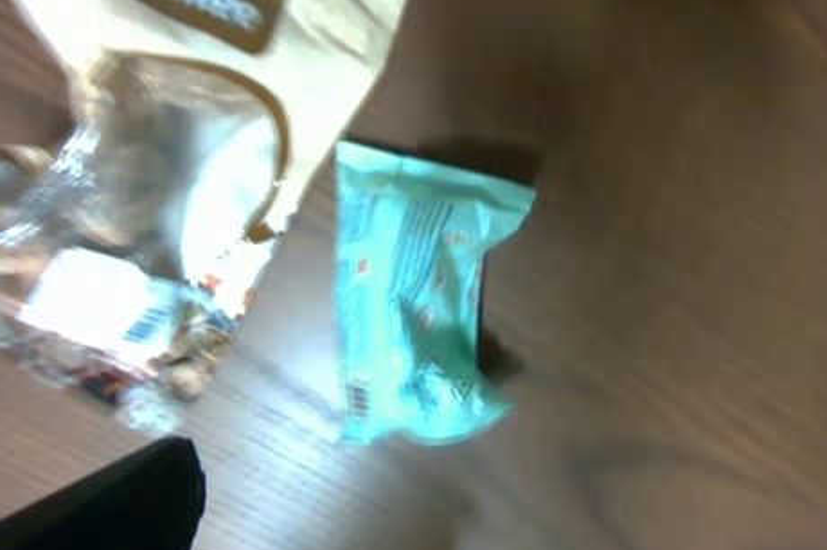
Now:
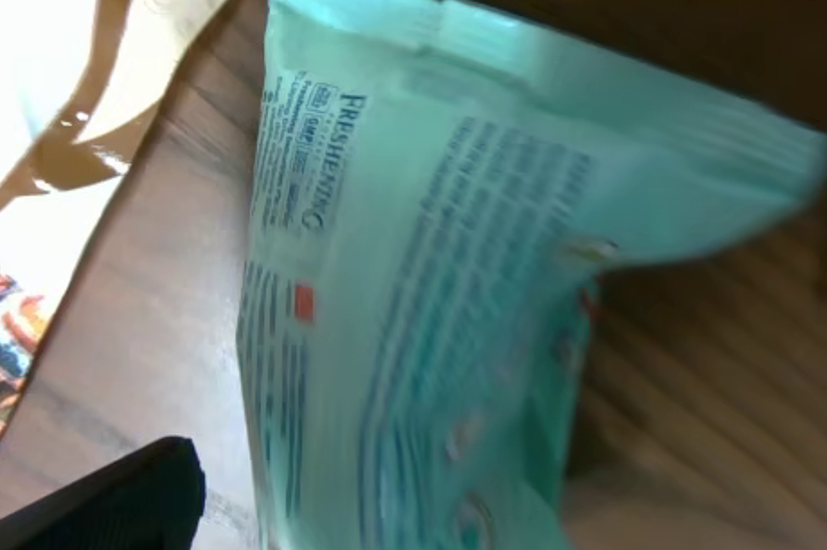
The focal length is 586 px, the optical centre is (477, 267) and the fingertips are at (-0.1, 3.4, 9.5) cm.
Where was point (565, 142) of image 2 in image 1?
[445, 201]
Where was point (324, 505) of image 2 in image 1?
[372, 345]
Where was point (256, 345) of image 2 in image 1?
[341, 290]
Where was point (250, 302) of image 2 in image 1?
[342, 276]
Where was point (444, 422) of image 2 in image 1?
[417, 306]
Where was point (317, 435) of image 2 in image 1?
[370, 320]
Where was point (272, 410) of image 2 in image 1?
[348, 316]
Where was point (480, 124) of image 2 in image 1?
[418, 198]
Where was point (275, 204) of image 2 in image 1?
[349, 236]
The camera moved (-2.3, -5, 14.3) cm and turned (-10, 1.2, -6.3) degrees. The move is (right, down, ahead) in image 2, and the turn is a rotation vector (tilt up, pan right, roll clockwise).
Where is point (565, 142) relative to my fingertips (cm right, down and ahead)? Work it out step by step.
Same point in image 1: (445, 201)
Lens distortion: small
Corrected for the turn = (445, 201) rotated by (10, -1.2, 6.3) degrees = (445, 90)
Disparity in x = 445 - 565 = -120 px
Pixels from centre = 445 - 477 = -32 px
Depth = (focal length · move right - pixels from centre · move ahead) / disparity = (586 · (-2.3) - (-32) · 14.3) / (-120) = (-1347.8 - (-457.6)) / (-120) = -890.2 / (-120) = 7.4 cm
Right of the camera = (x - centre x) · depth / focal length = (565 - 477) · 7.4 / 586 = 1.1 cm
Down from the camera = (y - centre y) · depth / focal length = (142 - 267) · 7.4 / 586 = -1.6 cm
Offset = (right, down, depth) - fingertips = (1.1, -1.6, 7.4) - (-0.1, 3.4, 9.5) = (1.2, -5.0, -2.1) cm
Between the fingers? no
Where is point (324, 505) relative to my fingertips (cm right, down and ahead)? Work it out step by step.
Same point in image 1: (372, 345)
Lens distortion: small
Corrected for the turn = (372, 345) rotated by (10, -1.2, 6.3) degrees = (358, 230)
Disparity in y = 230 - 505 = -275 px
Pixels from centre = 230 - 267 = -37 px
Depth = (focal length · move down - pixels from centre · move ahead) / disparity = (586 · (-5) - (-37) · 14.3) / (-275) = (-2930 - (-529.1)) / (-275) = -2400.9 / (-275) = 8.7 cm
Right of the camera = (x - centre x) · depth / focal length = (324 - 477) · 8.7 / 586 = -2.3 cm
Down from the camera = (y - centre y) · depth / focal length = (505 - 267) · 8.7 / 586 = 3.5 cm
Offset = (right, down, depth) - fingertips = (-2.3, 3.5, 8.7) - (-0.1, 3.4, 9.5) = (-2.2, 0.1, -0.8) cm
Between the fingers? maybe
